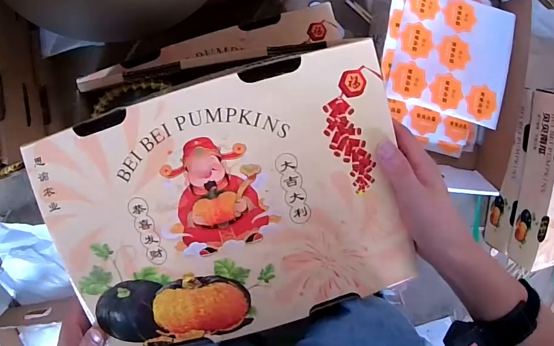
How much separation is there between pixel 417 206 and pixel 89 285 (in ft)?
0.952

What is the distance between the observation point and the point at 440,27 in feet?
1.712

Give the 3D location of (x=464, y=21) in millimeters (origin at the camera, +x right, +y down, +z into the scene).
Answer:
(305, -243, 512)

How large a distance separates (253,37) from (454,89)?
34.0 centimetres

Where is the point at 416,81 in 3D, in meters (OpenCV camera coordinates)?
(0.218, -0.142, 0.539)

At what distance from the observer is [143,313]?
0.987 feet

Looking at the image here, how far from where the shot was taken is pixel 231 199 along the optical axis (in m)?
0.289

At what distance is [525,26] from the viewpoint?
19.28 inches

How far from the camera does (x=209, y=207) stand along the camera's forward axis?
11.35 inches

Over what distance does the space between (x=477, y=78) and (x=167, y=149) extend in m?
0.502

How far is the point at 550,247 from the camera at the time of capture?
1.682 ft

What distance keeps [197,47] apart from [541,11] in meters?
0.654

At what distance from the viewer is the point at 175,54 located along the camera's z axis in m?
0.388

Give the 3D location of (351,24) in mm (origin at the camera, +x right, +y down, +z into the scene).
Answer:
(115, -231, 536)

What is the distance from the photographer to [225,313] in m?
0.309

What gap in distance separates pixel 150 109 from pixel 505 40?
0.562 meters

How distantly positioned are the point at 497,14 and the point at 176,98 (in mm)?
540

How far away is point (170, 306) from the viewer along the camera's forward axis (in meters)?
0.302
